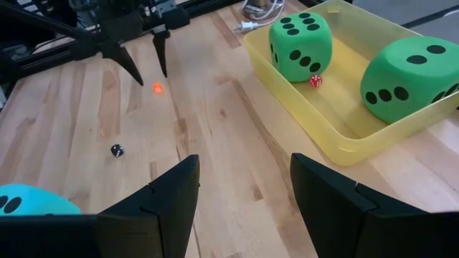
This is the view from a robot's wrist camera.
Please say whether the green die at <300, 33> appears left or right of the tiny black cube at <117, 150> in the photo.
Answer: Right.
Does the tiny red die at <316, 79> need to move down or up in the image so that it reaches the tiny black cube at <117, 150>?
Answer: Down.
Is the tiny red die at <316, 79> located right or left of the gripper in the camera view?
Answer: Right.
